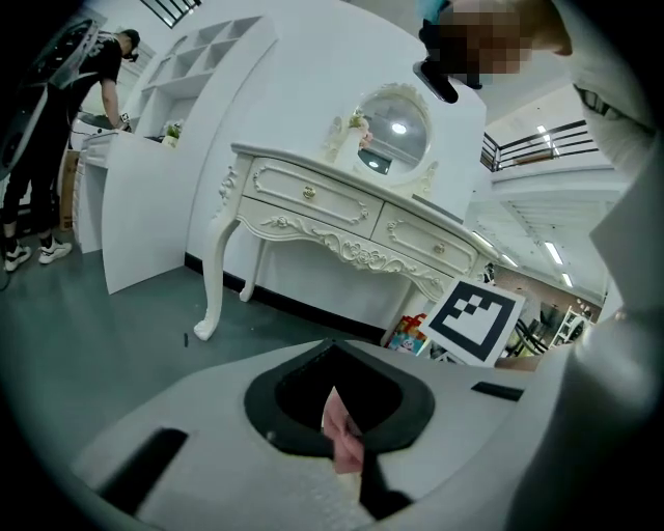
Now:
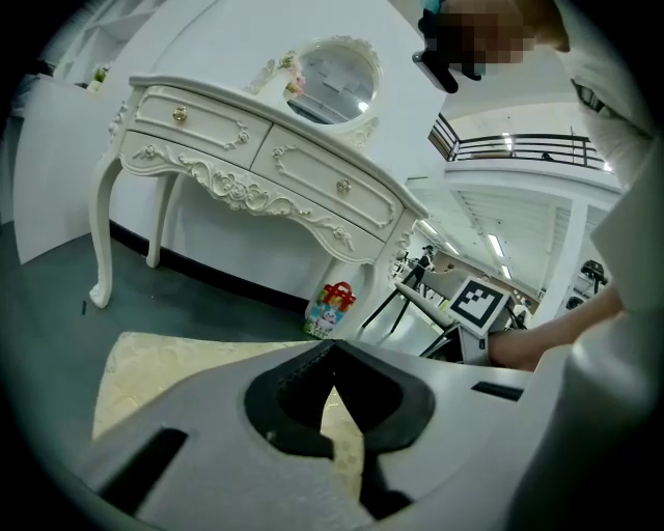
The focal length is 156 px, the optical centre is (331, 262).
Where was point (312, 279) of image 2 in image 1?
[389, 311]
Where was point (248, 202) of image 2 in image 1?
[370, 264]
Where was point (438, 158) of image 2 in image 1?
[485, 172]
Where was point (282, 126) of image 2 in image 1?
[391, 203]
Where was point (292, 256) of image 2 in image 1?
[371, 291]
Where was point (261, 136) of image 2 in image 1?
[377, 212]
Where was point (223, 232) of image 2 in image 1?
[313, 273]
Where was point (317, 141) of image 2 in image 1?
[420, 215]
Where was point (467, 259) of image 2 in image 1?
[526, 271]
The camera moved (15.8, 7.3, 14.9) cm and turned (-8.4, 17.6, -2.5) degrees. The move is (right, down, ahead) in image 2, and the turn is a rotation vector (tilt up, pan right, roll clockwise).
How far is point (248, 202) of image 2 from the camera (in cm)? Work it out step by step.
Same point in image 1: (370, 264)
Lens distortion: too large to triangulate
Depth ≈ 30.8 cm
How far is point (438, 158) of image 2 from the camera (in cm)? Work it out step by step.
Same point in image 1: (485, 172)
Lens distortion: too large to triangulate
Depth ≈ 229.9 cm
